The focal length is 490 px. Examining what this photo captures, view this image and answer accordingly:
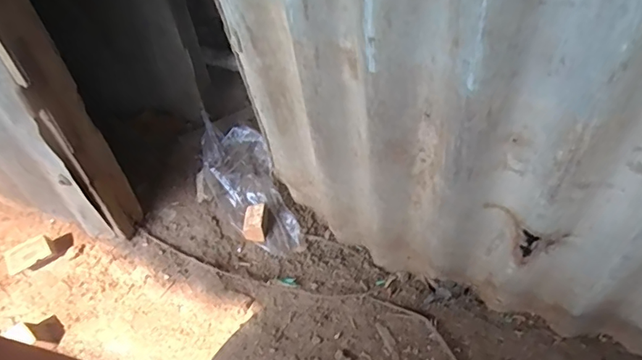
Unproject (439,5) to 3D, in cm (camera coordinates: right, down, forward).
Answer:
(7.8, -11.6, 32.5)

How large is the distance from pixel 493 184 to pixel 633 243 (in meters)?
0.121

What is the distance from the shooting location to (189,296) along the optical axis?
645 mm

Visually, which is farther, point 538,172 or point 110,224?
point 110,224

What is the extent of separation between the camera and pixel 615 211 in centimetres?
40.3

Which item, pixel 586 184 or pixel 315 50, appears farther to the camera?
pixel 315 50

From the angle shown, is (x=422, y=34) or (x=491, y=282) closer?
(x=422, y=34)

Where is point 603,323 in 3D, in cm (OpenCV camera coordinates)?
(32.0, 16.3, 55.6)

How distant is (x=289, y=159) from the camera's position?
633 mm

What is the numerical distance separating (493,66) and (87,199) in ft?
1.660

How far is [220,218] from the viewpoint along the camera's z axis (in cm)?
72.5

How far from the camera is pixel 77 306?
0.647 m

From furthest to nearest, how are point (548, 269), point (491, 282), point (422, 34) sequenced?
point (491, 282)
point (548, 269)
point (422, 34)

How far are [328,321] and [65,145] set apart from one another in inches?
14.64

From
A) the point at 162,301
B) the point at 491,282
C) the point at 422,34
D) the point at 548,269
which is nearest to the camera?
the point at 422,34

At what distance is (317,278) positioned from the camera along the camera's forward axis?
67.4cm

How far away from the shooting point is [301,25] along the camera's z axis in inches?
15.76

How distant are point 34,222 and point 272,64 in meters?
0.475

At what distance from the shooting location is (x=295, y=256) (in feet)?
2.264

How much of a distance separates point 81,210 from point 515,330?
56.7 centimetres

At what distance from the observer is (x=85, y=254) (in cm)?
68.8

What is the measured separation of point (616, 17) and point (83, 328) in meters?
0.653

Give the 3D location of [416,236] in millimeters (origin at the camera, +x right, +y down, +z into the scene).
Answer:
(114, 67, 584)
